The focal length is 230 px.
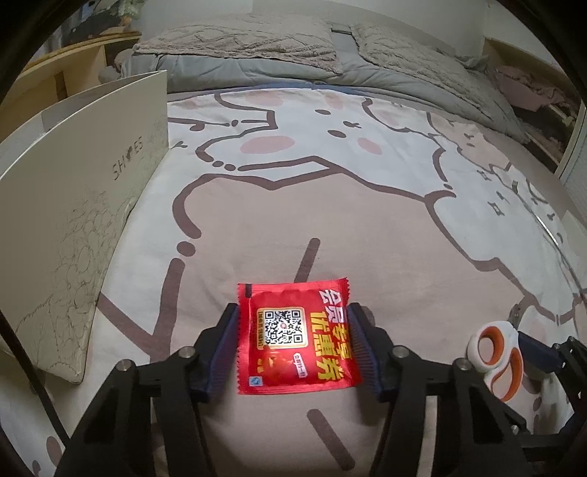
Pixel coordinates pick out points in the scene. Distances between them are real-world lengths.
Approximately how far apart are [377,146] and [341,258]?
197 millimetres

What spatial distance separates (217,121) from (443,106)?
83.1 centimetres

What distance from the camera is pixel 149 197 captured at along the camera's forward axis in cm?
17.7

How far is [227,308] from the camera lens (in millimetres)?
108

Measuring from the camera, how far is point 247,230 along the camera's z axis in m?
0.15

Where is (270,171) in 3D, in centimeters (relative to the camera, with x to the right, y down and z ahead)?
(-1.9, -7.5, 20.0)

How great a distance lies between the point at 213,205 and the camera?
0.551 ft

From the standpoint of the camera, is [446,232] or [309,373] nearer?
[309,373]

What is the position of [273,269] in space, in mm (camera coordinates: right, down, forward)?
(-10, 11, 133)

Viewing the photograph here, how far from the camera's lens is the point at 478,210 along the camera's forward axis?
0.19m

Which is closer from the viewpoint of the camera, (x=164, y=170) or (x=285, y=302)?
(x=285, y=302)

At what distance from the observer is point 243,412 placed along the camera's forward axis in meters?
0.08

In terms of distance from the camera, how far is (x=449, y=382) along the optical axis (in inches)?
2.25

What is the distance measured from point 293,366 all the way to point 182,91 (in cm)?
73.5

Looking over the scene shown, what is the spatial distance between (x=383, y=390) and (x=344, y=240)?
10.4cm

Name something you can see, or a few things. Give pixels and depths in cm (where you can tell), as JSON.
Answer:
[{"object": "white shoe box", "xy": [73, 205]}, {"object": "red packet", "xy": [295, 339], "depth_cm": 10.3}, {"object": "bed sheet", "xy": [330, 205], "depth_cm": 17.1}]

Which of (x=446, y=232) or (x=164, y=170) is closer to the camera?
(x=446, y=232)

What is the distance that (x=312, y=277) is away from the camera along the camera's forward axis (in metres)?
0.13
